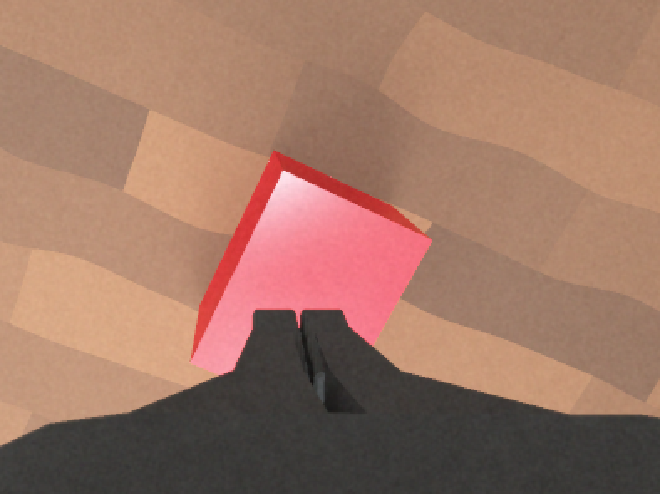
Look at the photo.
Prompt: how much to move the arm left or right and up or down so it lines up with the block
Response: Right 0.3 centimeters and up 1.1 centimeters.

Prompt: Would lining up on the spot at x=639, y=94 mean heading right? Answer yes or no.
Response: Yes.

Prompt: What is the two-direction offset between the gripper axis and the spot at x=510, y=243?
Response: Right 6.4 centimeters and up 0.4 centimeters.

